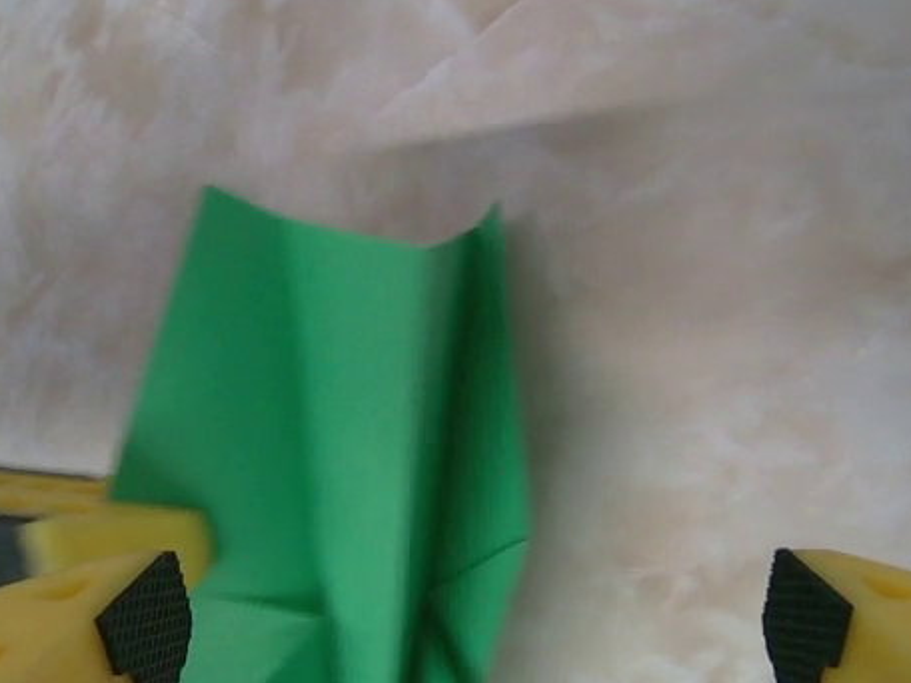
1. How far is the green paper near <328, 402> laterally from where the fingertips are? [meters]
0.035 metres left.
2. How far does the hand need to go straight ahead to be even with the green paper near <328, 402>? [meters]
Approximately 0.089 metres.
